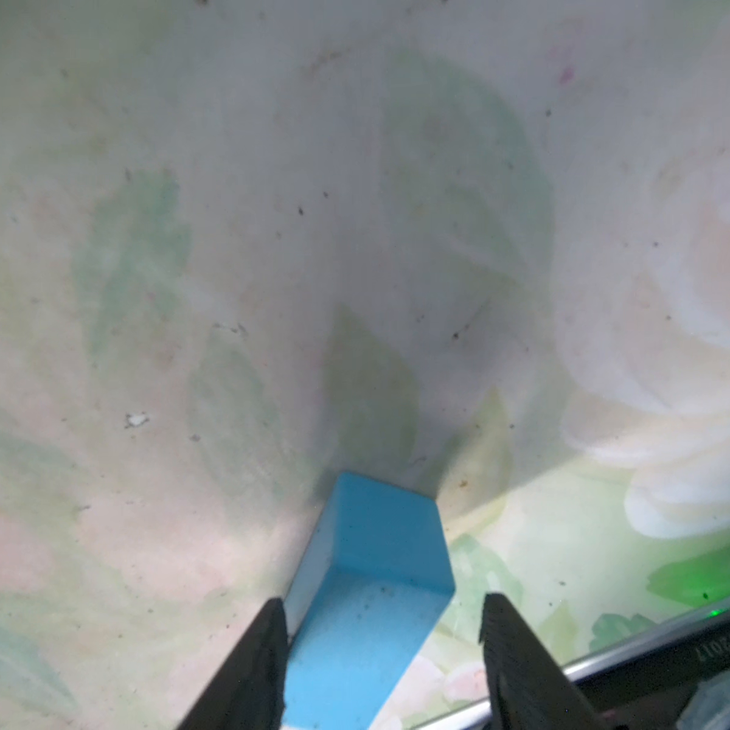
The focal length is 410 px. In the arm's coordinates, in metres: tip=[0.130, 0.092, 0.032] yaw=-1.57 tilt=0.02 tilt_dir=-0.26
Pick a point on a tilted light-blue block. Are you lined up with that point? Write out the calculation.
Tilted light-blue block: at (369, 601)
Going straight down, the gripper lands at: (376, 606)
Gap right in the image: about -0.002 m
Gap up in the image: about 0.011 m
Image right, in the arm's axes = (cos(yaw), sin(yaw)) = (cos(-1.57), sin(-1.57)) = (0.001, -1.000)
Image up, in the arm's axes = (-sin(yaw), cos(yaw)) = (1.000, 0.001)
Move = gap right * image right + gap up * image up = -0.002 * (0.001, -1.000) + 0.011 * (1.000, 0.001) = (0.011, 0.002) m
Goal = tip + move = (0.130, 0.092) + (0.011, 0.002) = (0.141, 0.094) m
Length of the move = sqrt(0.011^2 + 0.002^2) = 0.011 m
Lined up (within 0.02 m)? 0.011 < 0.02, so yes
